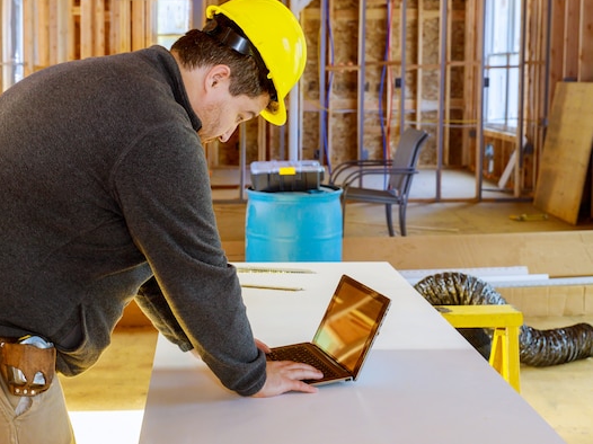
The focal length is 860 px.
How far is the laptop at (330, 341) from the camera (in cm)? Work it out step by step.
Endpoints: (364, 284), (307, 383)
Real size ≈ 24.4 cm
Size in pixels = √((364 − 307)² + (383 − 284)²) = 114 px
Depth = focal length × real size / size in pixels = 860 × 24.4 / 114 = 184.1 cm
